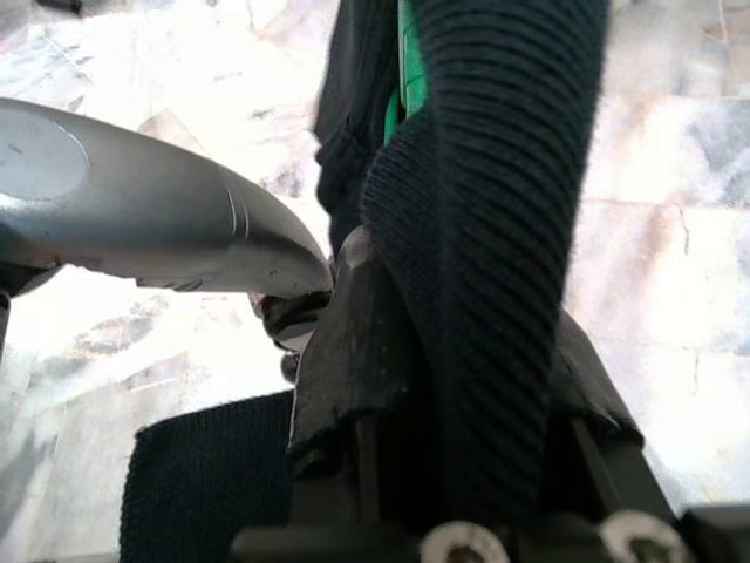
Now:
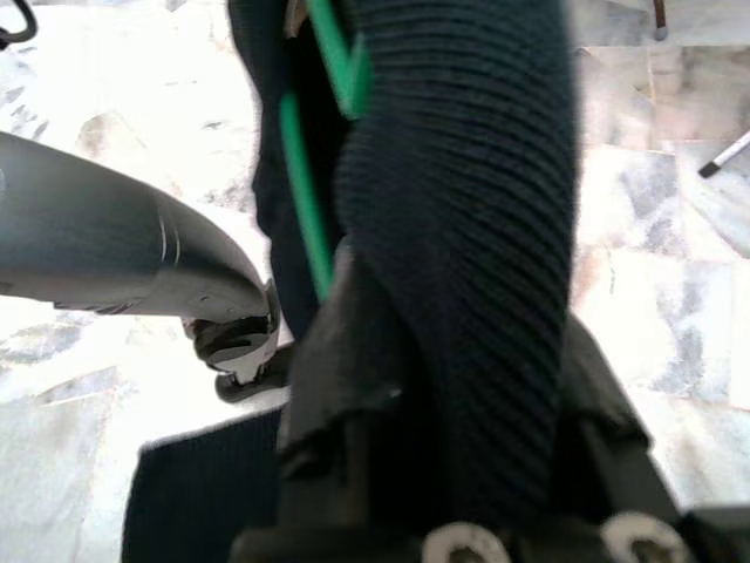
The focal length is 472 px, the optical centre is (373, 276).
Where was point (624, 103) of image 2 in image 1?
[691, 48]
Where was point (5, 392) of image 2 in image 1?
[91, 380]
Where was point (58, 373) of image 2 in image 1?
[135, 362]
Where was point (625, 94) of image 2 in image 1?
[692, 38]
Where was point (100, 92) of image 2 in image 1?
[152, 92]
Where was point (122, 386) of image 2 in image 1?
[194, 371]
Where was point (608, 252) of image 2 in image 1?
[680, 211]
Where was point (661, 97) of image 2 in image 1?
[735, 37]
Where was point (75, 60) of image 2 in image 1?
[128, 64]
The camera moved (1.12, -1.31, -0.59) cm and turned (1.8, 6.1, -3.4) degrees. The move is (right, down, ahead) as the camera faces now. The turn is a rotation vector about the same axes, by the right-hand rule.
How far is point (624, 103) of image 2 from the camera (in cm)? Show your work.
Match in image 1: (691, 48)
Lens distortion: small
With the camera's turn undone = (691, 48) rotated by (-1.8, -6.1, 3.4) degrees = (630, 96)
Disparity in y = 96 - 103 = -7 px, too small to triangulate
Depth: about 104.5 cm
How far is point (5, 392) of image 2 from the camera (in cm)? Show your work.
Match in image 1: (91, 380)
Lens distortion: small
With the camera's turn undone = (91, 380) rotated by (-1.8, -6.1, 3.4) degrees = (9, 384)
Disparity in y = 384 - 392 = -8 px, too small to triangulate
Depth: about 83.4 cm
